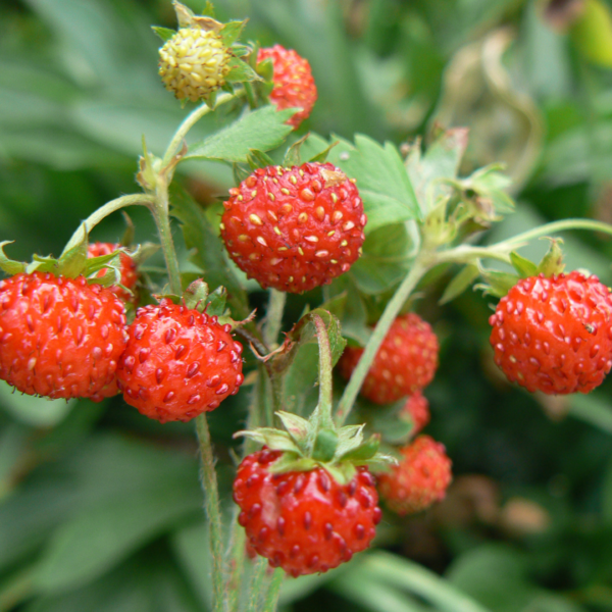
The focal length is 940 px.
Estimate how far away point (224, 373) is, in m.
0.091
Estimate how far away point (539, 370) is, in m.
0.100
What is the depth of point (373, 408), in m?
0.118
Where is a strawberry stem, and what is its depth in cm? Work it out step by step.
Location: (378, 337)
Opposite edges: (336, 422), (423, 257)
Span in the image = sqrt((423 - 336)^2 + (422 - 257)^2) = 187 px
True span ≈ 2.0 cm
Depth = focal length * true span / span in the image = 940 * 2.0 / 187 = 10.1 cm
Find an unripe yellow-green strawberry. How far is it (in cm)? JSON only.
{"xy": [194, 63], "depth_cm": 9.1}
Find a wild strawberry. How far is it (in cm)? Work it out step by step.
Location: (304, 514)
Opposite edges: (234, 495), (373, 532)
Span in the image = sqrt((373 - 234)^2 + (532 - 495)^2) = 144 px
True span ≈ 1.3 cm
Depth = focal length * true span / span in the image = 940 * 1.3 / 144 = 8.5 cm
